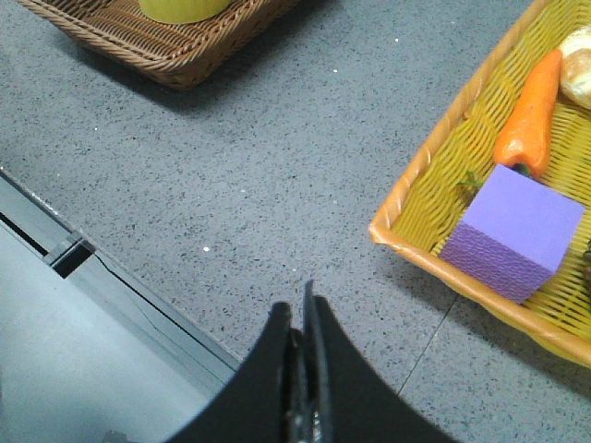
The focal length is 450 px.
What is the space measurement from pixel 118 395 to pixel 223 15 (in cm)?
88.0

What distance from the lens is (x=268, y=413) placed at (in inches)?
2.68

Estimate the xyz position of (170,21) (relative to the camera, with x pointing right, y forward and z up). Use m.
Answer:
(-0.135, 0.506, 0.209)

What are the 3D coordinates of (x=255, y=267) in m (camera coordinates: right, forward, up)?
(-0.029, 0.352, -0.044)

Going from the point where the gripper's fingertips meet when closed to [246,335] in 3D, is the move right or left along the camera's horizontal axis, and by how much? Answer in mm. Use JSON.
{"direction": "left", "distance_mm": 36}

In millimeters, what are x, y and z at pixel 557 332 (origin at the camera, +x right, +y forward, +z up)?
(141, 244, -65)

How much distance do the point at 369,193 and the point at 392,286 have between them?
0.286 feet

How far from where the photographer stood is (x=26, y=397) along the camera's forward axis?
108.3 cm

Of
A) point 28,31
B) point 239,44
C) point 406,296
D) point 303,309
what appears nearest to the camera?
point 303,309

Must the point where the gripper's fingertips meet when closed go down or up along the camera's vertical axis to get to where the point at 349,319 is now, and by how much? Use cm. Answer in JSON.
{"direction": "down", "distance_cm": 4.6}

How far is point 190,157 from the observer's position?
0.418m

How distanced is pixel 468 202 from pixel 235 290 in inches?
7.60

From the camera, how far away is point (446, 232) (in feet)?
1.131

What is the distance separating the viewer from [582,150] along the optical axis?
1.309 ft

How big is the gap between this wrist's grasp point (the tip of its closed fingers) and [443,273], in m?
0.170

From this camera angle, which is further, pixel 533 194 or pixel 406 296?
pixel 406 296

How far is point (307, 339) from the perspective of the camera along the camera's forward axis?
0.097m

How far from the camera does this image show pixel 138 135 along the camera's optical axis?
1.433 ft

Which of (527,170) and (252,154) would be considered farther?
(252,154)

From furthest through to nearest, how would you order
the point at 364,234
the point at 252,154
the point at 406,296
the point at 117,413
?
1. the point at 117,413
2. the point at 252,154
3. the point at 364,234
4. the point at 406,296

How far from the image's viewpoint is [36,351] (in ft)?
3.770

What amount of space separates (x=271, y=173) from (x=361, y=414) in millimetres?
345

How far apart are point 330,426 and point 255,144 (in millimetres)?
374

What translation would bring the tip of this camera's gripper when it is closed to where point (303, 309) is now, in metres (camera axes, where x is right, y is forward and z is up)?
(0.000, -0.011, 0.009)

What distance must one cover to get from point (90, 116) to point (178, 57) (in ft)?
0.402

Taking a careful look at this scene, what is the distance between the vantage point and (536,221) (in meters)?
0.283

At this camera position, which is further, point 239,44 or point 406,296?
point 239,44
